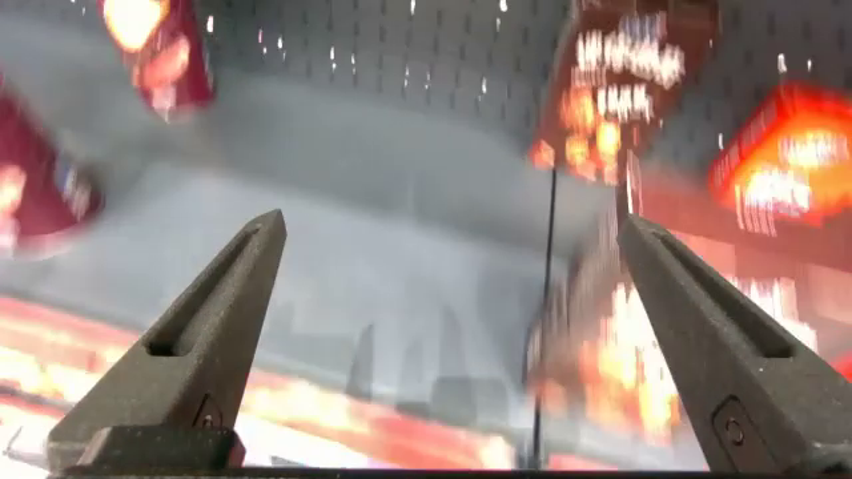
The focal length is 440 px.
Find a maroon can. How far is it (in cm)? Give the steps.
Location: (152, 25)
Endpoints: (125, 63), (203, 40)
Apparent size = √((203 - 125)² + (63 - 40)²) = 81 px
Physical size ≈ 6.6 cm
Distance from the camera = focal length · physical size / apparent size = 440 · 6.6 / 81 = 35.9 cm
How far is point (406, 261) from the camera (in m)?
0.33
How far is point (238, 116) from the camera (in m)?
0.41
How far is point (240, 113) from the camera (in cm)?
41.3
